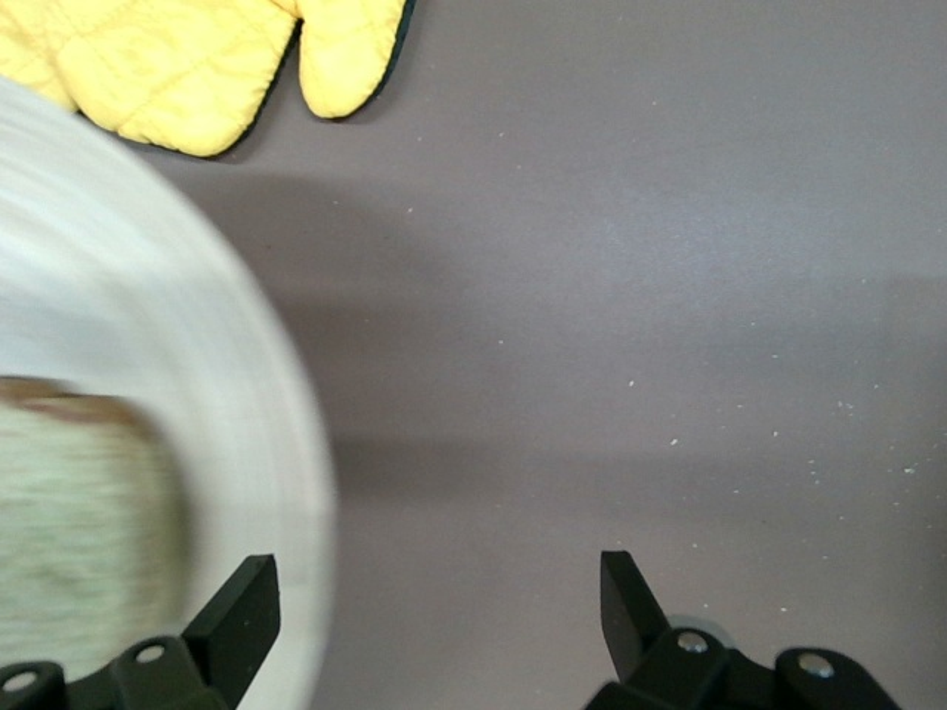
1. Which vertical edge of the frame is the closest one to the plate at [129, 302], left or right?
left
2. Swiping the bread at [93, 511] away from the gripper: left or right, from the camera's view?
left
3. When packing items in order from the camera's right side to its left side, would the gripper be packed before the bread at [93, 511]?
yes
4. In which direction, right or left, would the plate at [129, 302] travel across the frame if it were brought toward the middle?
right
